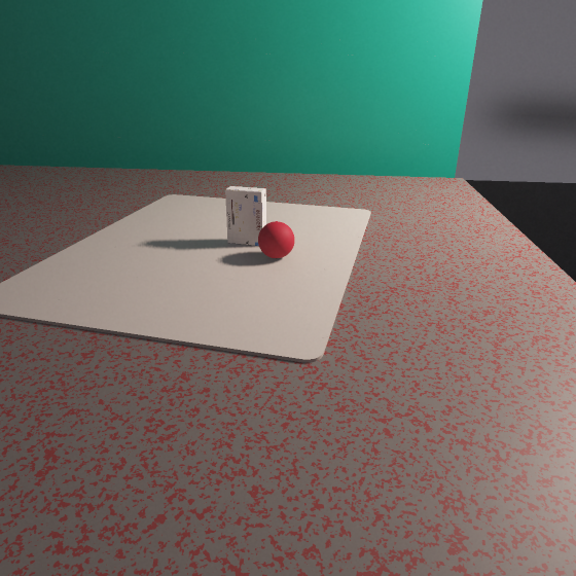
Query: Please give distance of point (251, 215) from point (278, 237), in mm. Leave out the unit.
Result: 61
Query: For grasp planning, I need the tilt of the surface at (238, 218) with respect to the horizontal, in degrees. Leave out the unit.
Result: 90
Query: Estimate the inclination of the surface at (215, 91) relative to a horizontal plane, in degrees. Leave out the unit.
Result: 90
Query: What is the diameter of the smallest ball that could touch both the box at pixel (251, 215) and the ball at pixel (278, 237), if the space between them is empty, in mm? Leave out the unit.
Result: 16
